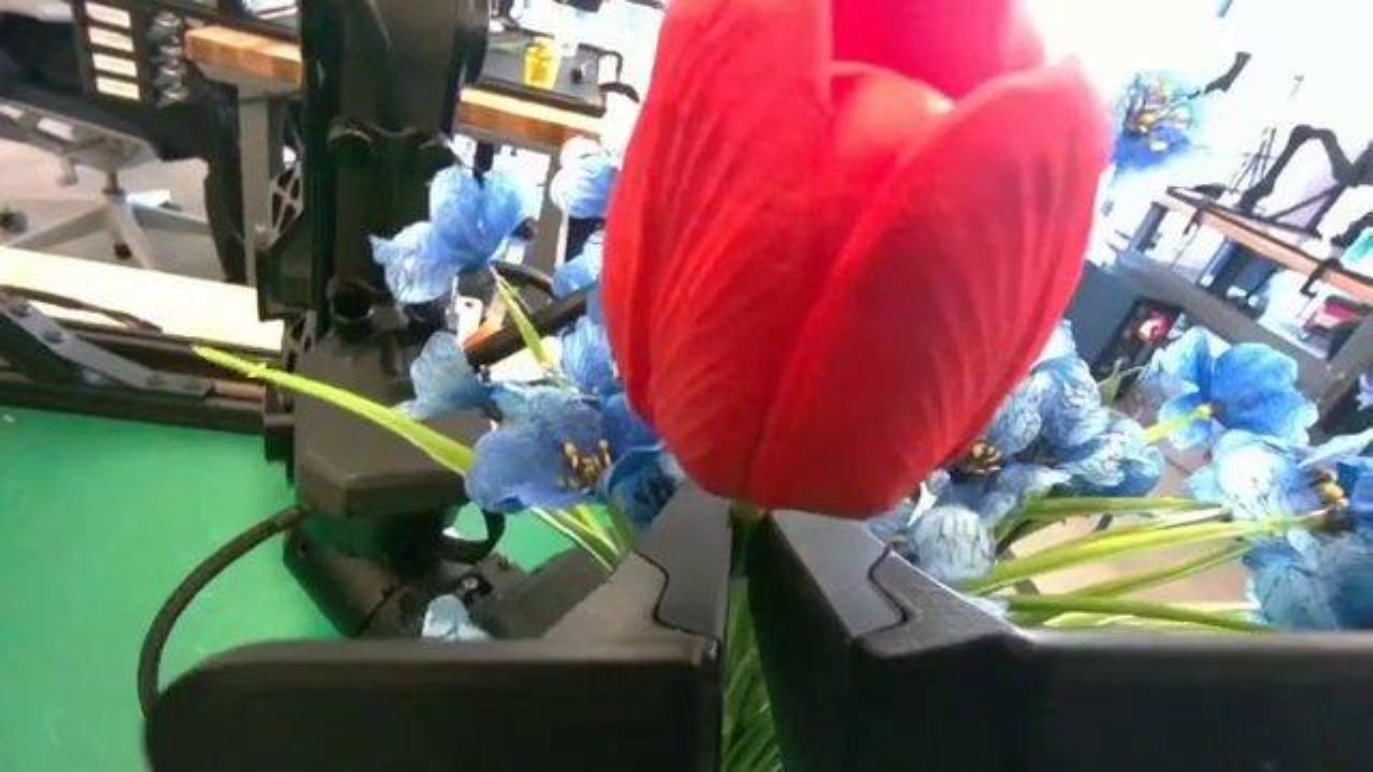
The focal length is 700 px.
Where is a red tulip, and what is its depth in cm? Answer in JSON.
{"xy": [850, 217], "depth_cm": 6.1}
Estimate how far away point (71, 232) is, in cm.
190.7
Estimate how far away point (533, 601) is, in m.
0.221
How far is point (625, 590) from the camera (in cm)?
6.6
